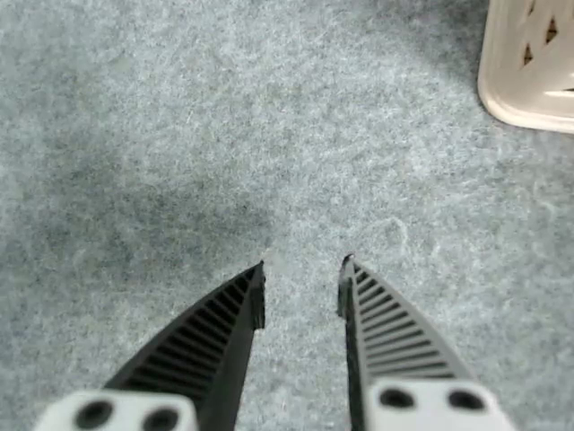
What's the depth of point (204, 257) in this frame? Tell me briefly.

About 6.8 in from the camera.

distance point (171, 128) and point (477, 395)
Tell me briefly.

Just about 6.0 in.

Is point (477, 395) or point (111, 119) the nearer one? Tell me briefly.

Point (477, 395), it seems.

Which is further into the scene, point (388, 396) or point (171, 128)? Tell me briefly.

That's point (171, 128).

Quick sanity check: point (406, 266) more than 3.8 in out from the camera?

yes

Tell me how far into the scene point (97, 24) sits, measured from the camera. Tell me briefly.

Estimated at 7.3 in.

